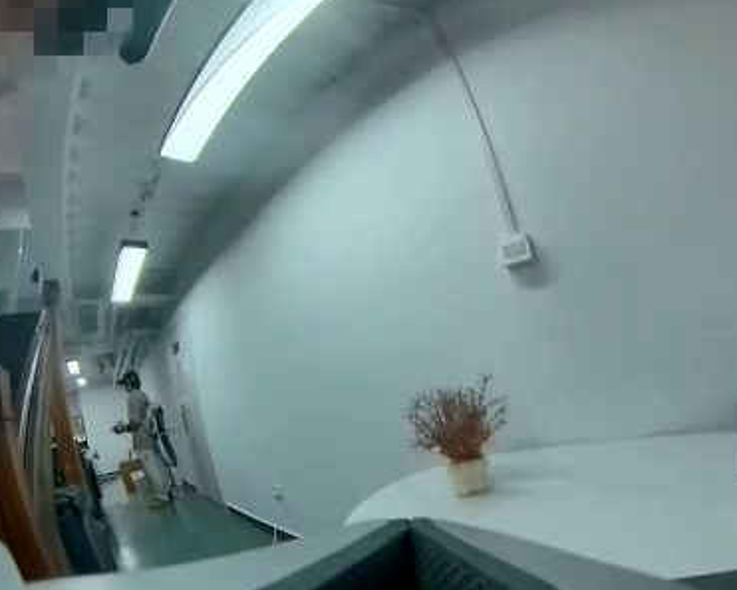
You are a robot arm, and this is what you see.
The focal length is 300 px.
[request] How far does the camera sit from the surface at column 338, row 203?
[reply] 143.0 cm
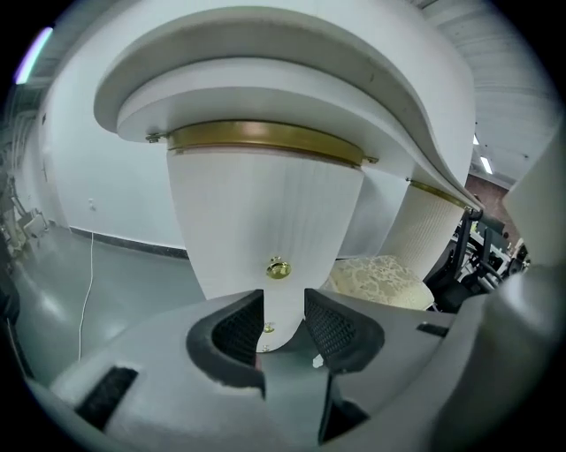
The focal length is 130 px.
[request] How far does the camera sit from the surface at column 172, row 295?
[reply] 63.4 cm
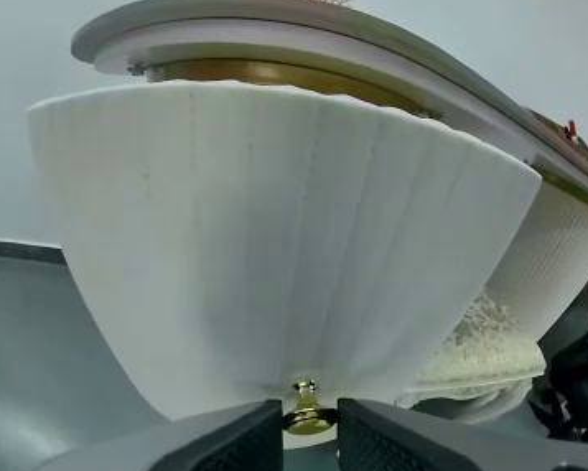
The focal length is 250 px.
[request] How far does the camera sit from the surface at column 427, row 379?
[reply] 29.2 cm
